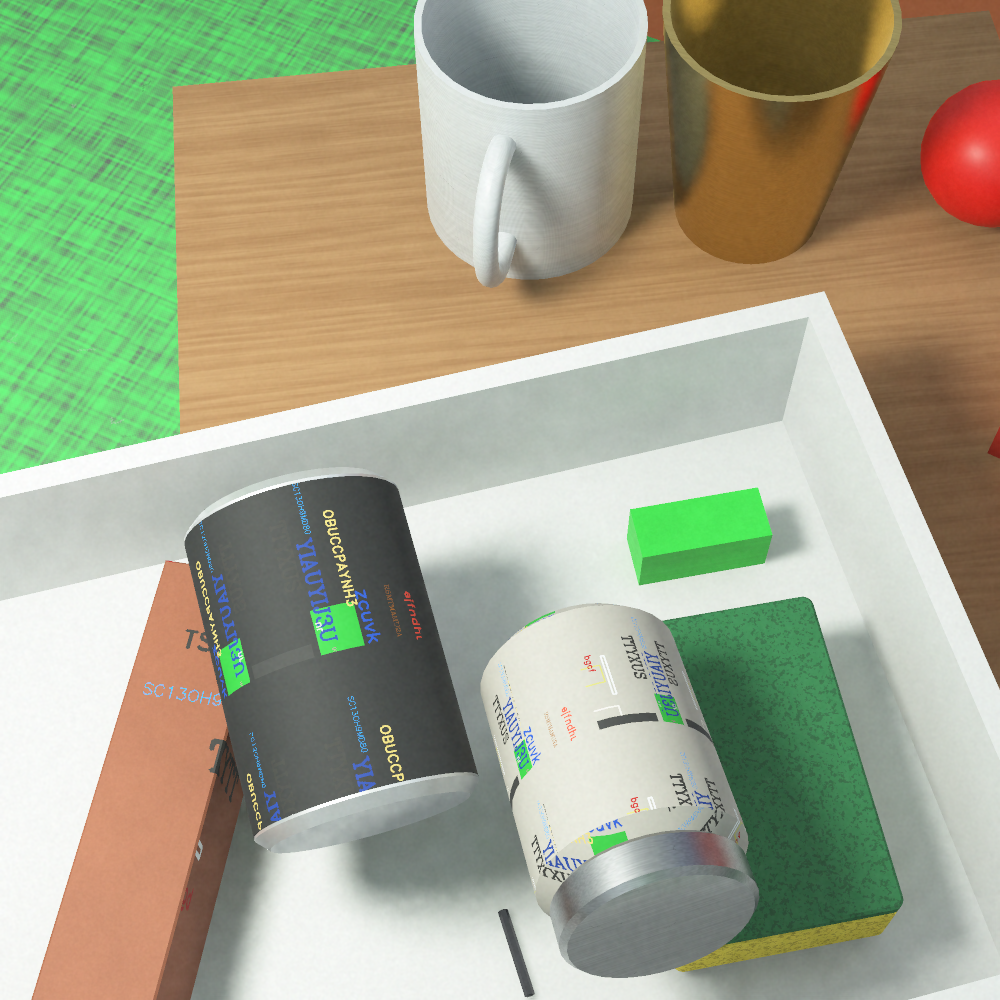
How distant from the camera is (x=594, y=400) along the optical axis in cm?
62.3

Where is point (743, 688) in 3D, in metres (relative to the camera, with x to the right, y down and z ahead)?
(0.085, 0.065, 0.575)

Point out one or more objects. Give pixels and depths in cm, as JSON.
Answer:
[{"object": "block", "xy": [698, 536], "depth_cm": 62.1}, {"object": "can", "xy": [327, 659], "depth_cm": 50.8}]

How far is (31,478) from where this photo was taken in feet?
1.91

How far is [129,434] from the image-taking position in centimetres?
67.8

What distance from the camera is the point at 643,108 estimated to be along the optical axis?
0.76m

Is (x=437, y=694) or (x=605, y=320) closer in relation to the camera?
(x=437, y=694)

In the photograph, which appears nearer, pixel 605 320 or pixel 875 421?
pixel 875 421

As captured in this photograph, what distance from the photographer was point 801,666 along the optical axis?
1.899 ft

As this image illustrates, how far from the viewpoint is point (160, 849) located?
540 mm

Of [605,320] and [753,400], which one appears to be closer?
[753,400]

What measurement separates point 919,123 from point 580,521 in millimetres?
262

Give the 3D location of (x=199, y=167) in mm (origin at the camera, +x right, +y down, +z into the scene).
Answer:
(-136, -150, 747)

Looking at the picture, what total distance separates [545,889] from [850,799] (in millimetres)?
124

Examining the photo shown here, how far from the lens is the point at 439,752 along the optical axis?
0.51m

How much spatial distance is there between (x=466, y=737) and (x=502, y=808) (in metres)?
0.07

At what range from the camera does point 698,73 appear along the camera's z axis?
2.026 ft

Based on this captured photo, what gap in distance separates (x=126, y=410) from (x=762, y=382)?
0.852 feet
